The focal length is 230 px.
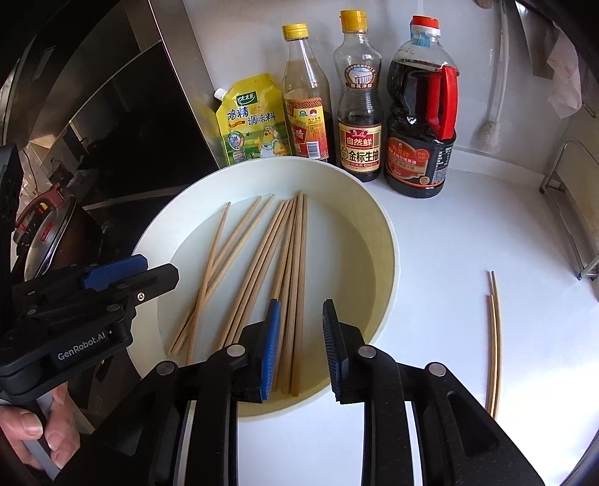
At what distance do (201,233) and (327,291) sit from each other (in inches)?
7.65

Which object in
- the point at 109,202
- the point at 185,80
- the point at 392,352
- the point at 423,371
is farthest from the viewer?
the point at 109,202

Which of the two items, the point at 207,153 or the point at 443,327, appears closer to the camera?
the point at 443,327

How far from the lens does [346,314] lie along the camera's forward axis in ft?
0.681

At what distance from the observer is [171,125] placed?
29.5cm

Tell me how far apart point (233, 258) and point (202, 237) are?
2.74 inches

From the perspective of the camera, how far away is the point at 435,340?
0.645 ft

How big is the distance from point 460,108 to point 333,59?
222 mm

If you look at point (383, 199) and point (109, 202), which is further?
point (109, 202)

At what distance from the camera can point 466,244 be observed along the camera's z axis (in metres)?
0.248

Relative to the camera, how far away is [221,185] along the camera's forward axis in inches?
11.57

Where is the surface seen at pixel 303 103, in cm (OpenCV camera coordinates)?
(0.4, -19.6, 25.1)

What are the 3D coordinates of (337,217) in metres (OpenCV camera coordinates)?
(0.044, -0.045, 0.272)

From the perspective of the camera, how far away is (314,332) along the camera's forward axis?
0.203 metres

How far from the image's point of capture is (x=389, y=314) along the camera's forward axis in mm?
145

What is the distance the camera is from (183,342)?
213 mm

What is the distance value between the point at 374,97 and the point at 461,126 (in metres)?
0.183

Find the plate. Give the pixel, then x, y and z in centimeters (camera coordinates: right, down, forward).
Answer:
(378,239), at (7.5, -1.5, 21.2)
